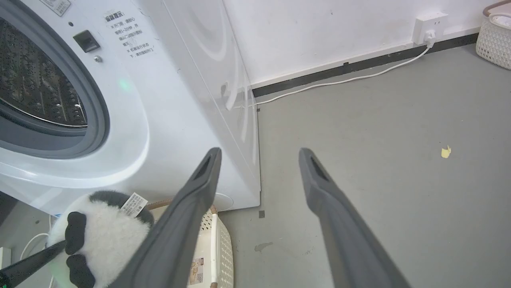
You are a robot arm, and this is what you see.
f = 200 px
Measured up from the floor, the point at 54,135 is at 34 centimeters.
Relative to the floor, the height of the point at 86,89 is 43 centimeters.
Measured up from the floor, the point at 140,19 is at 48 centimeters.
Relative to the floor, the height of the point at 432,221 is 0 centimeters.
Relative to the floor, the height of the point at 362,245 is 43 centimeters.
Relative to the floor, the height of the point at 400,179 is 0 centimeters.
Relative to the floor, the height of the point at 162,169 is 25 centimeters.
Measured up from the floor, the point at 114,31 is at 48 centimeters.
